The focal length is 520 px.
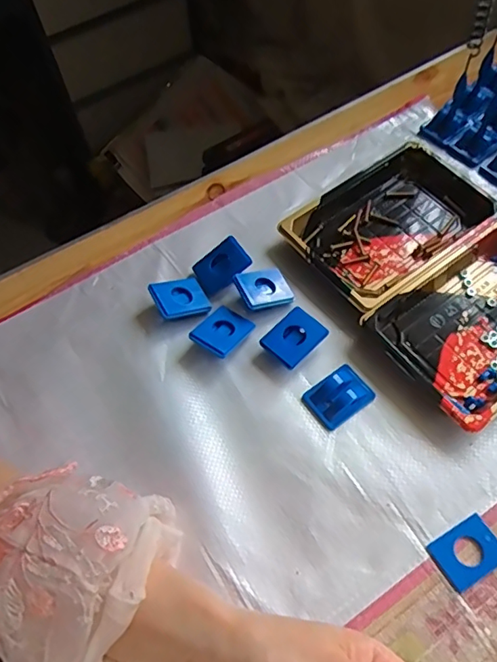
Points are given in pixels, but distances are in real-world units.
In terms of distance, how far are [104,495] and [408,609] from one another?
19.6cm

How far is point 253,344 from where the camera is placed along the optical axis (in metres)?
0.410

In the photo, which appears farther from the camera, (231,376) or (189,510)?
(231,376)

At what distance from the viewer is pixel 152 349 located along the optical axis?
40.7cm

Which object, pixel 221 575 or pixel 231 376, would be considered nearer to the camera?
pixel 221 575

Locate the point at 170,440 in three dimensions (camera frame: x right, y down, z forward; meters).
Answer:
(-0.055, 0.078, 0.370)

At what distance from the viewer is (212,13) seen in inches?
44.34

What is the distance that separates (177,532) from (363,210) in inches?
12.18

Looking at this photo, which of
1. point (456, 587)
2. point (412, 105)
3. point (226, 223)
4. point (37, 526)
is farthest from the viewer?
point (412, 105)

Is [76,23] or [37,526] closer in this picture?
[37,526]

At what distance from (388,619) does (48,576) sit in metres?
0.200

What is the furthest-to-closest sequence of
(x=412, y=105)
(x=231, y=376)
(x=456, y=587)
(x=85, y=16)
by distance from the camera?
(x=85, y=16), (x=412, y=105), (x=231, y=376), (x=456, y=587)

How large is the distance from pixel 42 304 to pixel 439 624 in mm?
371

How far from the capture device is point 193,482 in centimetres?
35.7

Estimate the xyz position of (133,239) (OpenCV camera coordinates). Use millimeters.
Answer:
(-102, -81, 467)

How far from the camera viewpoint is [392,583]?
32.6cm

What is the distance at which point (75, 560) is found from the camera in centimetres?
26.2

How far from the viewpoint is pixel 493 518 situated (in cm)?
34.1

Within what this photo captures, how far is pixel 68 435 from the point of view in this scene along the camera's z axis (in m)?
0.377

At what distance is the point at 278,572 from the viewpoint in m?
0.330

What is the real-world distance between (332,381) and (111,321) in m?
0.180

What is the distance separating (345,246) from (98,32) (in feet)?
2.829

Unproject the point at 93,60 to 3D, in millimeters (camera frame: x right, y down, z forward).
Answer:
(-313, -543, 1060)
